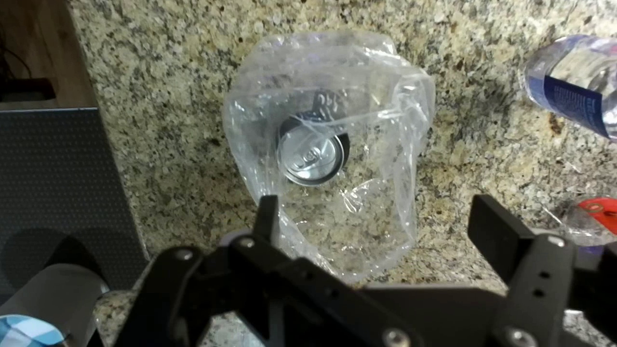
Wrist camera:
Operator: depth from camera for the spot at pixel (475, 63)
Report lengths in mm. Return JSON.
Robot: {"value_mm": 353}
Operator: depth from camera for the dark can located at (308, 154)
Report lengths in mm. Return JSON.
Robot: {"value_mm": 272}
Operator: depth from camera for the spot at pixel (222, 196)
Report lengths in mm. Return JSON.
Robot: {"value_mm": 441}
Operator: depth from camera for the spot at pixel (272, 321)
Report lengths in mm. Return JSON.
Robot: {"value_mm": 99}
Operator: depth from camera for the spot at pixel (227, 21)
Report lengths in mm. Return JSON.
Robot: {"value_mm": 353}
